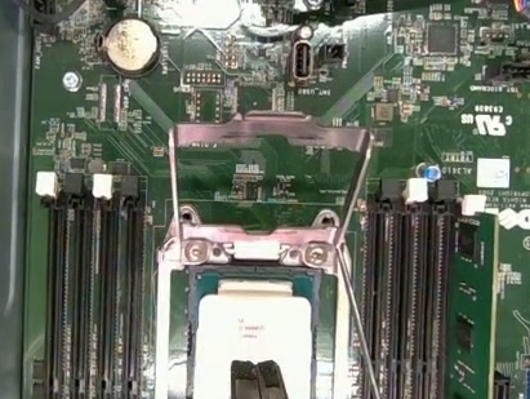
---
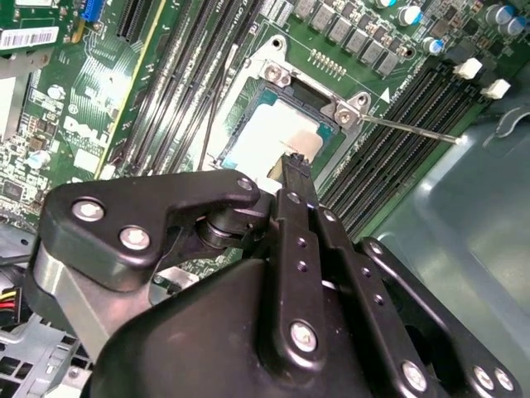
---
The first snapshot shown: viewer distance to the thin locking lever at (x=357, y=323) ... 8.0 inches
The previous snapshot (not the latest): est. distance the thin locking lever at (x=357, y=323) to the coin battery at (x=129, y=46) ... 5.5 inches
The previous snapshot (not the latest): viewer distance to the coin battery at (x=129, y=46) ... 7.5 inches
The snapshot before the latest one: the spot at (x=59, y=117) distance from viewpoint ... 7.6 inches
